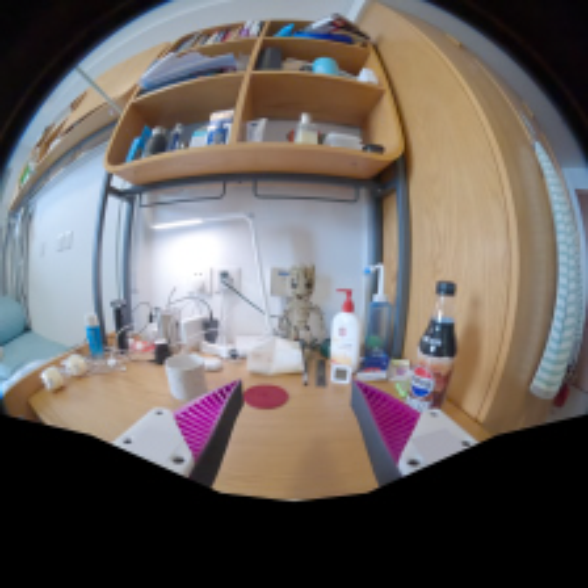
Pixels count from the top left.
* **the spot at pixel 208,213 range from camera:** 702 millimeters
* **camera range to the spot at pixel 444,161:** 353 millimeters
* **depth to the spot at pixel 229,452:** 255 millimeters
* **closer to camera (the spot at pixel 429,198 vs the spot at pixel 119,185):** The spot at pixel 429,198
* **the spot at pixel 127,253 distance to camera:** 644 millimeters
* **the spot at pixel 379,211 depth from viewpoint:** 688 millimeters
